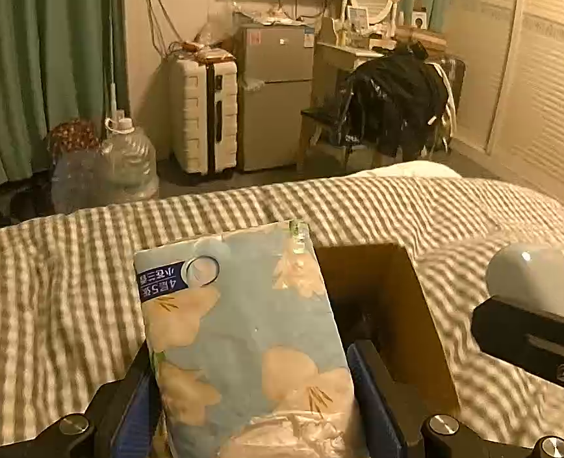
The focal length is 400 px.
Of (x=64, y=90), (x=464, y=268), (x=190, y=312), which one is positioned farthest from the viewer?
(x=64, y=90)

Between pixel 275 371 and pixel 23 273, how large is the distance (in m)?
0.413

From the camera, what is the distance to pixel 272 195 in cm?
61.0

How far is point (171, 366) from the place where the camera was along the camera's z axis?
0.296 feet

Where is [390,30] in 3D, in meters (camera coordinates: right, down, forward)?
(0.729, -1.308, 2.337)

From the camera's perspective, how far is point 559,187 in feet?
6.959

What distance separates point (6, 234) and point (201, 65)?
152.2cm

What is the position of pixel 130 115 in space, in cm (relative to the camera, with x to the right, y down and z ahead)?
(-85.5, -65.3, 210.5)

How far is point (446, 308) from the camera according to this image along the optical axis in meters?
0.435

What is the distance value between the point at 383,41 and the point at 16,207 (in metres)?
2.283

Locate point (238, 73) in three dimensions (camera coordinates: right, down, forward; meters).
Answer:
(-0.211, -0.793, 1.925)

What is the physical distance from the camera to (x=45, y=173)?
1.997m

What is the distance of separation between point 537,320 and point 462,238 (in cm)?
56.7

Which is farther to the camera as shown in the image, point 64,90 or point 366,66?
point 64,90

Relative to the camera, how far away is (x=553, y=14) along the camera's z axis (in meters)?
1.811

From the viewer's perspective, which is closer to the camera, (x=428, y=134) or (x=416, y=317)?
(x=416, y=317)

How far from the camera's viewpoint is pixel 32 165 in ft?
6.512

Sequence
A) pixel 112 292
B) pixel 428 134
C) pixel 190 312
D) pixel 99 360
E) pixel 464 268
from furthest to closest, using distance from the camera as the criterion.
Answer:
pixel 428 134 > pixel 464 268 > pixel 112 292 > pixel 99 360 > pixel 190 312

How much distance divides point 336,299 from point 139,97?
80.17 inches

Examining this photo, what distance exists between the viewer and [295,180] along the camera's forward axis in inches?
84.54

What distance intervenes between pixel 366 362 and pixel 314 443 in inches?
1.07

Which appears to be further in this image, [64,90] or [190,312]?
[64,90]

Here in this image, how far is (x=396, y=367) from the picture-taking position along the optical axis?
38.1cm
